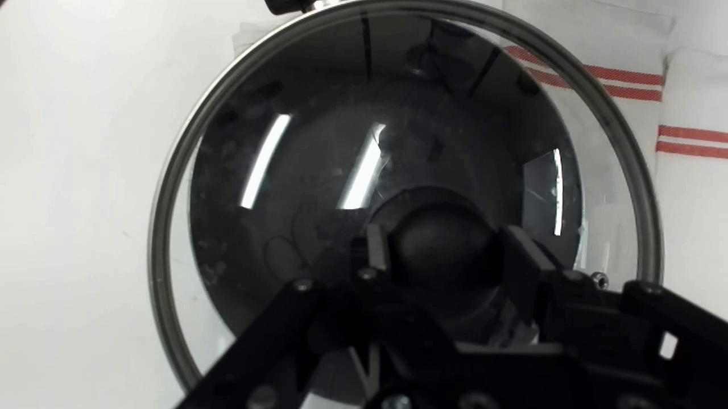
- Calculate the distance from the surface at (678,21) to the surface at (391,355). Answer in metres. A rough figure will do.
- about 0.46 m
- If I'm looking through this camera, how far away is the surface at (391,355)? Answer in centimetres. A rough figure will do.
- about 9 cm
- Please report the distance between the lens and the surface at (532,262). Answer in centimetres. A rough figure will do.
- about 14 cm
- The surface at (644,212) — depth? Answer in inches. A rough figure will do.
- about 8 in
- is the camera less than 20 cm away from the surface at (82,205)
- no
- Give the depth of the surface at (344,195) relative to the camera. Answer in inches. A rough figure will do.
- about 9 in
